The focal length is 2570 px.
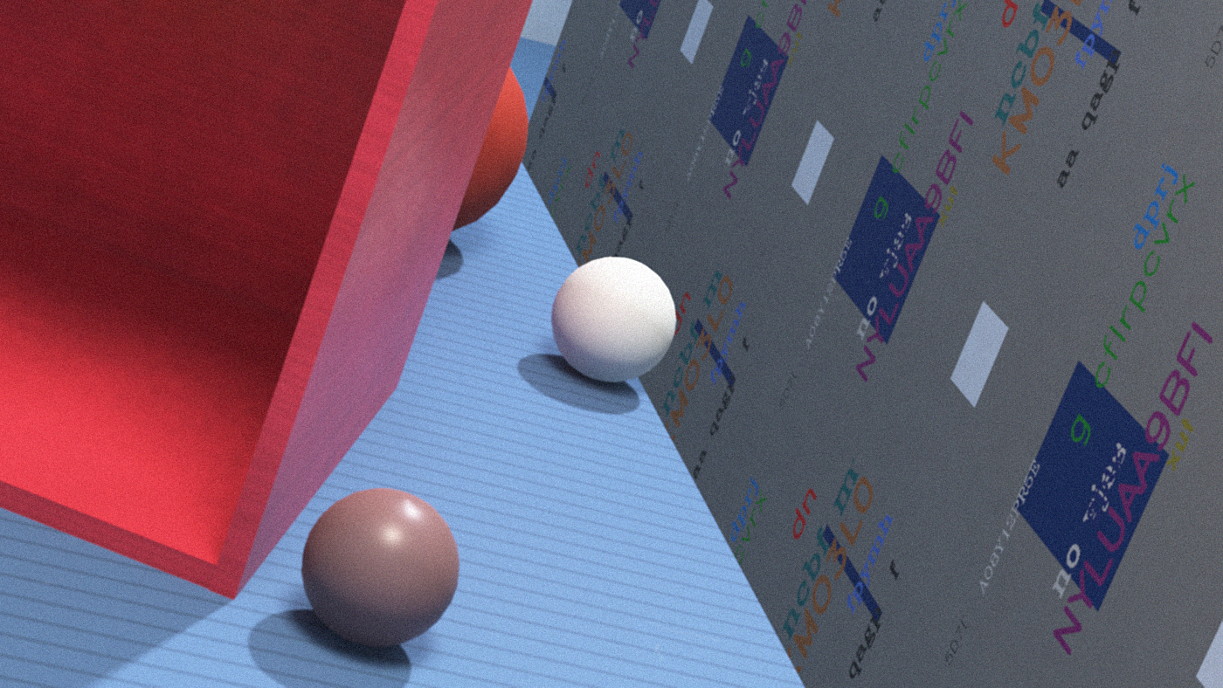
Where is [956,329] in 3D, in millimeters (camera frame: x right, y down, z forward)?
(175, -7, 1307)

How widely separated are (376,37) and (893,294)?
70.1 cm

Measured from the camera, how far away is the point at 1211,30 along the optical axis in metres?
1.139

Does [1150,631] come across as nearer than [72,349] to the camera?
No

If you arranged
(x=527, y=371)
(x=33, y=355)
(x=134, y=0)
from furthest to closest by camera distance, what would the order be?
(x=527, y=371)
(x=134, y=0)
(x=33, y=355)

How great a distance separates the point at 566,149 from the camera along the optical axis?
2067 millimetres

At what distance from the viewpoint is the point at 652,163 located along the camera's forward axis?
1.846m

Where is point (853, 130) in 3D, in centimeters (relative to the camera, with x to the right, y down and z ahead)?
(14.1, -12.5, 150.4)

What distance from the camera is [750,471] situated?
1.520 metres

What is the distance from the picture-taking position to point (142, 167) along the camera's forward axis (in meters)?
0.747

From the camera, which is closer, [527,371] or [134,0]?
[134,0]

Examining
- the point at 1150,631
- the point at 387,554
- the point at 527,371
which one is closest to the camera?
the point at 387,554

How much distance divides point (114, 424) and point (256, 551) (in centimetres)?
6.9

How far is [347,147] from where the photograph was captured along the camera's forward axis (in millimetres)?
737

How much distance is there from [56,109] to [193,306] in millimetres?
70

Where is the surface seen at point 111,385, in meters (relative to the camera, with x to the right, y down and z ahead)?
(-0.129, 0.011, 0.665)

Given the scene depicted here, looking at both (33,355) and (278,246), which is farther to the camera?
(278,246)

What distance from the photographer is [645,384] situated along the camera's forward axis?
1740 mm

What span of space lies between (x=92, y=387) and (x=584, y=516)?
141 millimetres

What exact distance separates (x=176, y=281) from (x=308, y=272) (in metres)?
0.040

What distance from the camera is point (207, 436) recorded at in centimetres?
65.5

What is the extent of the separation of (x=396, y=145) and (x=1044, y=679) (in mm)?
643

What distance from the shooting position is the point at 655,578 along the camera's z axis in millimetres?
689
